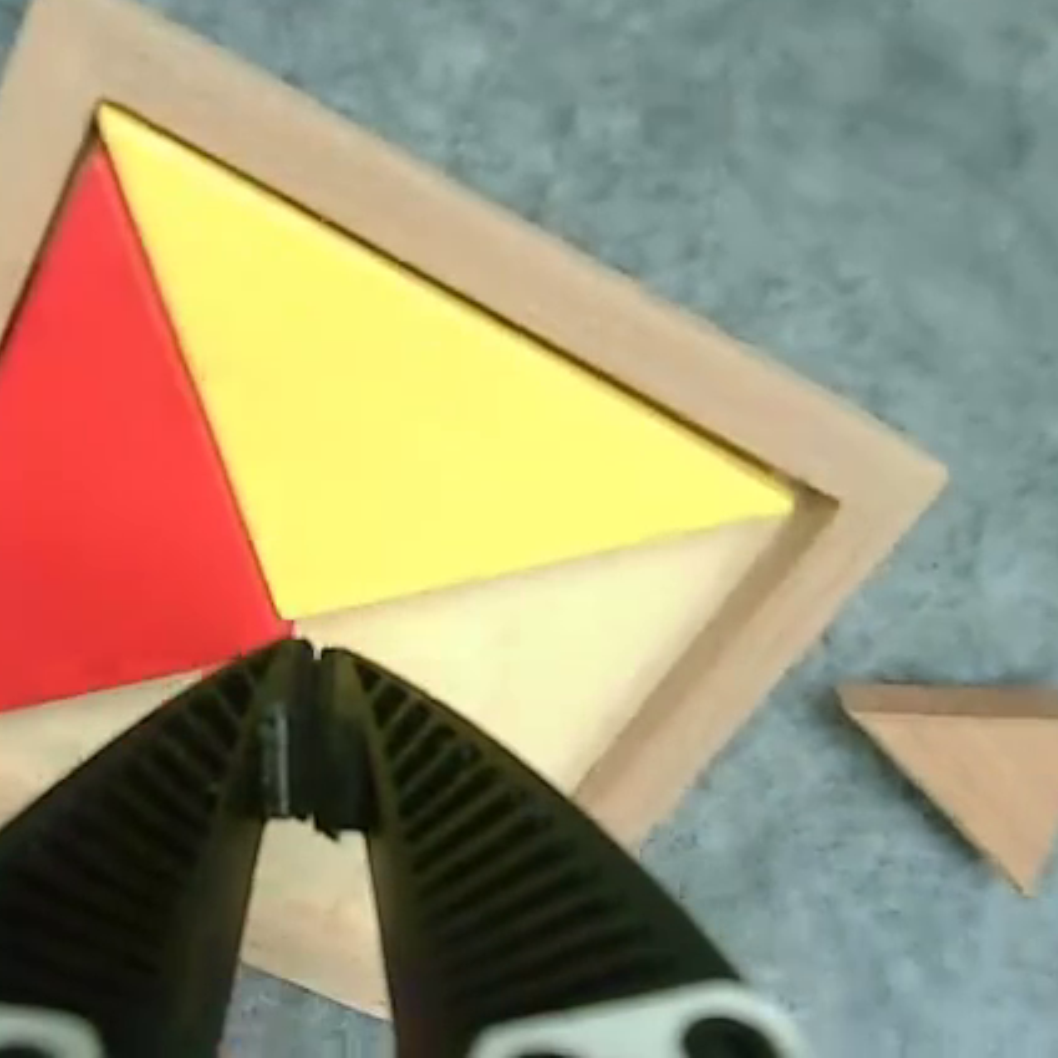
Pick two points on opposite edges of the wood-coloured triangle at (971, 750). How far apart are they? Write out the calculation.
Real span ≈ 2.3 cm
Endpoints: (925, 797), (1038, 685)
Apparent span = √((1038 - 925)² + (797 - 685)²) = 159 px
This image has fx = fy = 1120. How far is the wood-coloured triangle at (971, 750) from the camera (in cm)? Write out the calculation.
Depth = focal length × real span / apparent span = 1120 × 2.3 / 159 = 16.2 cm
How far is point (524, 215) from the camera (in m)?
0.136
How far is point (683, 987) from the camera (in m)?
0.078
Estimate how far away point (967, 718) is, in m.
0.154
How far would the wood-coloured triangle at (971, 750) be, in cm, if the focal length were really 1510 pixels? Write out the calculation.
Depth = focal length × real span / apparent span = 1510 × 2.3 / 159 = 21.8 cm
